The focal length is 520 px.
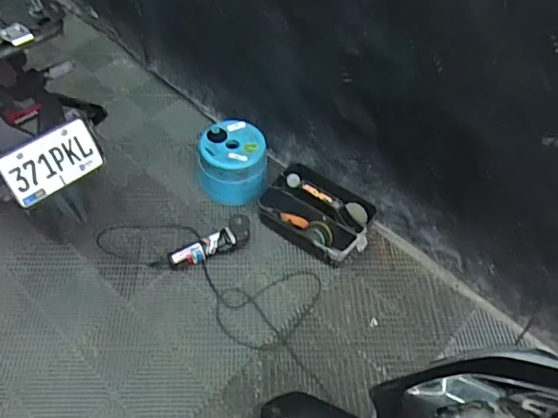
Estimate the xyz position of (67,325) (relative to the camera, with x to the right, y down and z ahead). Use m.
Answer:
(-0.638, 0.353, 1.519)

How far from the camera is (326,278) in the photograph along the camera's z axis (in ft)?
5.61

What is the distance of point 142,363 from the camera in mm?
1491

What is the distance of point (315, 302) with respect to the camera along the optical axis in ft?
5.43

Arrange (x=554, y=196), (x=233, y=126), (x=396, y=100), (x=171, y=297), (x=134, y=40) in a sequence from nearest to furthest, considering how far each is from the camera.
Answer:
(x=554, y=196) → (x=396, y=100) → (x=171, y=297) → (x=233, y=126) → (x=134, y=40)

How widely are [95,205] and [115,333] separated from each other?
0.48 metres

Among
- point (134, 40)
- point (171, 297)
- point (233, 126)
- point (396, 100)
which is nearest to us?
point (396, 100)

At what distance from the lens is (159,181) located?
1896 millimetres

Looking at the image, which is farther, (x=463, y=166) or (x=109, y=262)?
(x=109, y=262)

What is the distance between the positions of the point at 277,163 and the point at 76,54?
3.770 feet

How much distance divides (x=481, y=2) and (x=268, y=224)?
942mm

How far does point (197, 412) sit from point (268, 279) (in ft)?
1.56

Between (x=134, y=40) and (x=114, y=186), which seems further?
(x=134, y=40)

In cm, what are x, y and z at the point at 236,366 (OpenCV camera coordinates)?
(-12.6, 46.1, 150.6)

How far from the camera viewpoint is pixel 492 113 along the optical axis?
1255mm

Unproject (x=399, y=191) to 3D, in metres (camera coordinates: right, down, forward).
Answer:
(0.391, -0.058, 1.717)

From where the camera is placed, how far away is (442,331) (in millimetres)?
1627

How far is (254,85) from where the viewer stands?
6.173ft

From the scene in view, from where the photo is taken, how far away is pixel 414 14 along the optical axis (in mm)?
1232

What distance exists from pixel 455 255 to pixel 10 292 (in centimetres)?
141.4

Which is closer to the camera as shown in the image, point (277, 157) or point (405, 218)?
point (405, 218)

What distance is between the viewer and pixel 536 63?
1123 mm

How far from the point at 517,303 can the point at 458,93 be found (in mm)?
723
